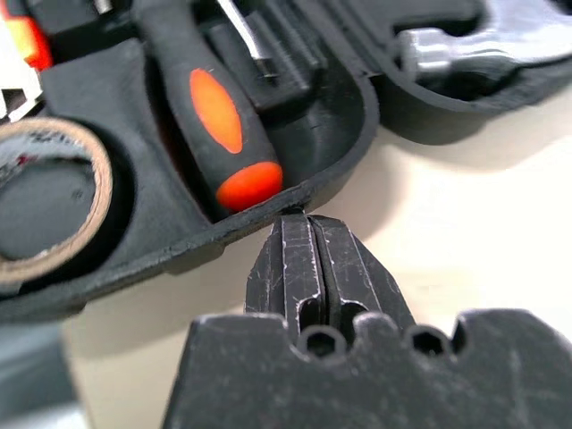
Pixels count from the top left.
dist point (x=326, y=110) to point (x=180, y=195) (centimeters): 6
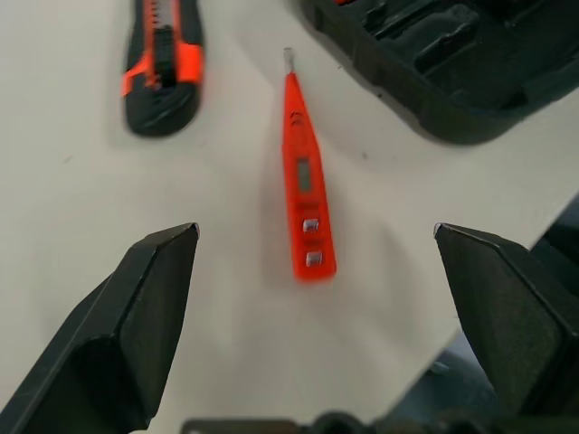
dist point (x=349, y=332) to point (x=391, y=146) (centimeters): 8
